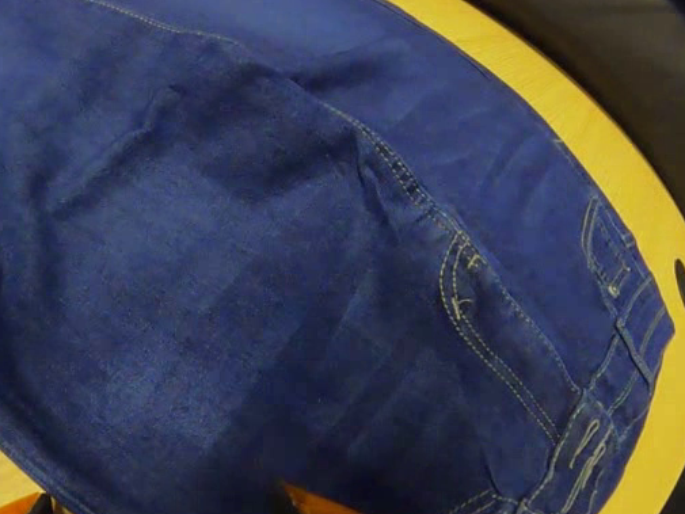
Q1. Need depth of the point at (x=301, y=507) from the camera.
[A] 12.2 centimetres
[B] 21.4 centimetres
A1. A

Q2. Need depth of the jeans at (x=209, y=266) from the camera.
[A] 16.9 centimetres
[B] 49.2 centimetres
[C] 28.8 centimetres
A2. A

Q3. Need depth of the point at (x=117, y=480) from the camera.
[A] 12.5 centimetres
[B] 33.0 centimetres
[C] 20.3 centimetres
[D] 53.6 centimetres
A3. A

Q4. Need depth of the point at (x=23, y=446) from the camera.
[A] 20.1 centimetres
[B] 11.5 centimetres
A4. B

